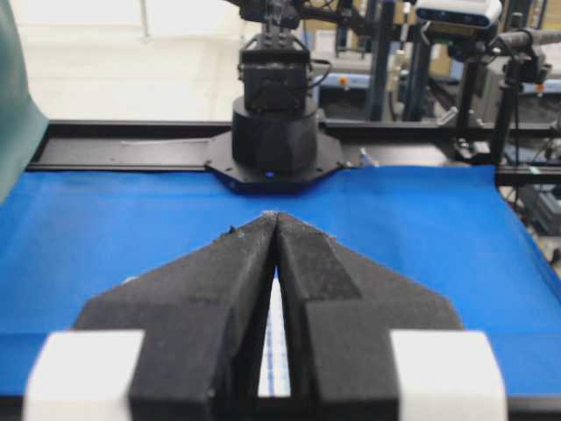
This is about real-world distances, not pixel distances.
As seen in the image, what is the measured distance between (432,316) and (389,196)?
2.307 feet

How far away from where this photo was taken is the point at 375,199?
0.75m

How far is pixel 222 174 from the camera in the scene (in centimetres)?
77.4

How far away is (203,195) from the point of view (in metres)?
0.75

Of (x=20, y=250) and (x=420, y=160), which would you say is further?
(x=420, y=160)

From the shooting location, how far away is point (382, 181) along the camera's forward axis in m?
0.78

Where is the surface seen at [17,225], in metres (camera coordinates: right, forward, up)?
(-0.311, 0.684, -0.023)

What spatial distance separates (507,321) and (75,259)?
0.274 ft

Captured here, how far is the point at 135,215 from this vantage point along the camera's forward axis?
70.8 centimetres

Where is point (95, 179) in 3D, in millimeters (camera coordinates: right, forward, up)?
(-250, 793, 39)

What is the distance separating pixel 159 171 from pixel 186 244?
0.20 metres

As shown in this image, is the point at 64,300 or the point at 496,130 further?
the point at 496,130

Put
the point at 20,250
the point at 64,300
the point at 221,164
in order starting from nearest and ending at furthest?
the point at 64,300
the point at 20,250
the point at 221,164

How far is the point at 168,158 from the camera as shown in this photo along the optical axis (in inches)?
33.48

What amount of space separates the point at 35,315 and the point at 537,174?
2.622 feet

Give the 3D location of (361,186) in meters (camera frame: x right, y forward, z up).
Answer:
(0.125, 0.769, 0.029)

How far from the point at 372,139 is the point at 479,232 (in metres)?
0.30

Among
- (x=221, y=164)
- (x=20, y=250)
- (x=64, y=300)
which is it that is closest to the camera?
(x=64, y=300)

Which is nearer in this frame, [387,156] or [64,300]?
[64,300]

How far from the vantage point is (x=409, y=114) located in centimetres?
136.6

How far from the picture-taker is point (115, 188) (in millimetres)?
771

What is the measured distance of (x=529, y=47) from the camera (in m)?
0.75
